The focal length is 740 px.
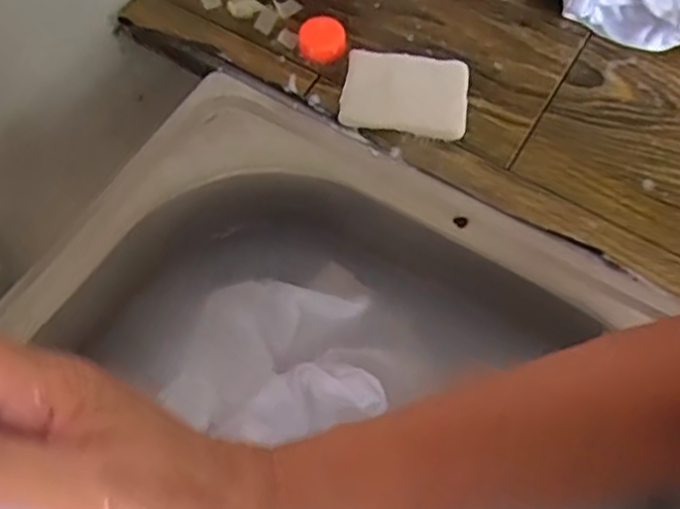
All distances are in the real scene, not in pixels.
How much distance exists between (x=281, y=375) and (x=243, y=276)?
0.08 metres

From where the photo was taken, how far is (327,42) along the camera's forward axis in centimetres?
49.6

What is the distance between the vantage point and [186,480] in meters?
0.20

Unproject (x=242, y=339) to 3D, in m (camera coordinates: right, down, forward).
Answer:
(-0.064, 0.055, 0.478)

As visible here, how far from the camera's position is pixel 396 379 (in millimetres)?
452

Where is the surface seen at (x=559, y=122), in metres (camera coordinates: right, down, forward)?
(0.143, -0.086, 0.480)

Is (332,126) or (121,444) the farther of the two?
(332,126)

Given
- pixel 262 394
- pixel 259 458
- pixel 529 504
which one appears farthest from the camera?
pixel 262 394

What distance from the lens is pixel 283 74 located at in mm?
494

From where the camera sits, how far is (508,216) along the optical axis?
44.3 centimetres

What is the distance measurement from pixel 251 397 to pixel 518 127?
24.3 cm

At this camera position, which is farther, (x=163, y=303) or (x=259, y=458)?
(x=163, y=303)

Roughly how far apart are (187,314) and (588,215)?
0.26 metres

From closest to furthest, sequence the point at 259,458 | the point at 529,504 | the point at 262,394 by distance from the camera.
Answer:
the point at 259,458 → the point at 529,504 → the point at 262,394

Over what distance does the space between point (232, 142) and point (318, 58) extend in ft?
0.29

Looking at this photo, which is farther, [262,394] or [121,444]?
[262,394]

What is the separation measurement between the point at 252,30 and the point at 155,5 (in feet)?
0.23

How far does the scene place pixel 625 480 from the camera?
290 millimetres

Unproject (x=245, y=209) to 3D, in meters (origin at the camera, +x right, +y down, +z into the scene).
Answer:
(-0.062, -0.030, 0.483)

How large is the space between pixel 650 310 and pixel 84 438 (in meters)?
0.33

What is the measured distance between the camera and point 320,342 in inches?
18.54

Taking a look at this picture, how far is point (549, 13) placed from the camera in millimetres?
522

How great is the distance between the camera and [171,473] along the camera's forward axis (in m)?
0.20
